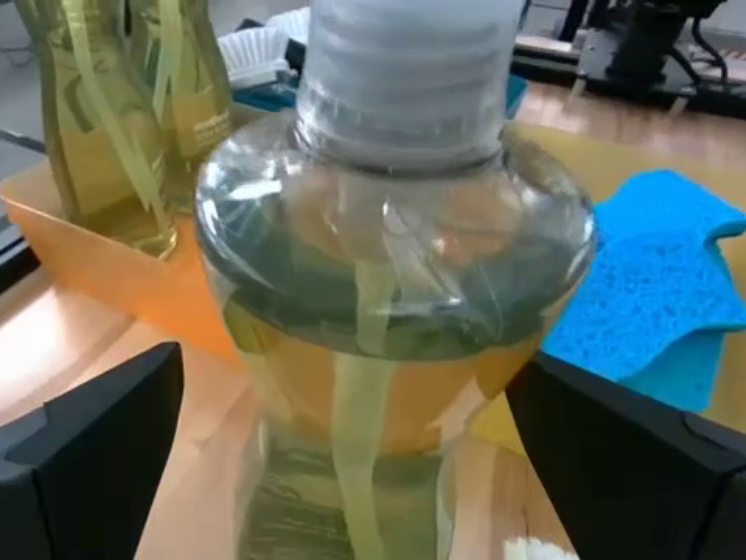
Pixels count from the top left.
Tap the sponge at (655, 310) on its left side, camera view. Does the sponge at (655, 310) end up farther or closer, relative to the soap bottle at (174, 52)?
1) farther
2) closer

1) farther

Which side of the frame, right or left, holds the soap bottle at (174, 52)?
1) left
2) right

1) left

